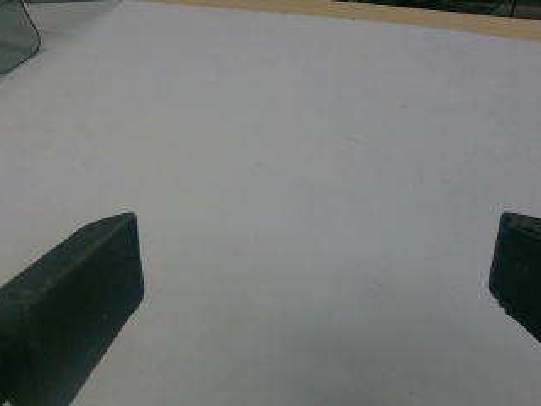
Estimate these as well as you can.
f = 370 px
Guess how far the spot at pixel [125, 136] is from the lens. (in centimetres) Reply in plain English. Answer: Roughly 25.5 centimetres from the viewpoint.
What is the depth value of the spot at pixel [528, 114] in centimetres? Reply in plain English. Answer: The depth is 23.4 centimetres.
Which is closer to where the photo was taken from, the spot at pixel [218, 119] or the spot at pixel [533, 371]? Reply in plain English. Answer: The spot at pixel [533, 371] is nearer the lens.
